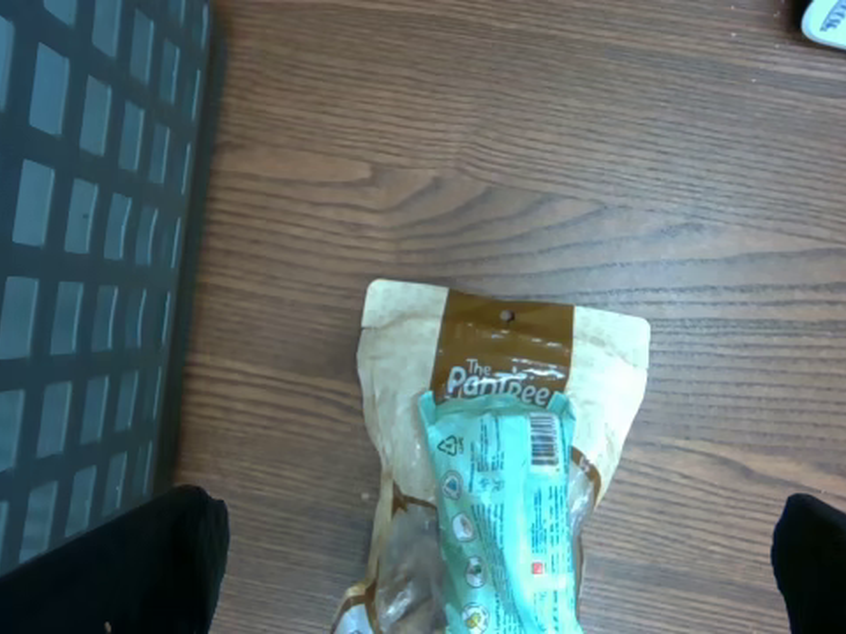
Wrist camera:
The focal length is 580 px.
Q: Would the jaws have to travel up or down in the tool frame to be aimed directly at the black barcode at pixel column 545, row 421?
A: down
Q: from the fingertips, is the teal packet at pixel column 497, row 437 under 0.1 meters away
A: no
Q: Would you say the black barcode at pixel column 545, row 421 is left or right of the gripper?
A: right
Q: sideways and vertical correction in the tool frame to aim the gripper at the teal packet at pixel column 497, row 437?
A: right 3 millimeters; down 95 millimeters
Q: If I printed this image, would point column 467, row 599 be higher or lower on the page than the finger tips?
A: lower
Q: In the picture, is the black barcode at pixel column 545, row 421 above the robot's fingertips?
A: yes
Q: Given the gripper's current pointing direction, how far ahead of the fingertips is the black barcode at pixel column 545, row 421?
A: roughly 155 millimeters
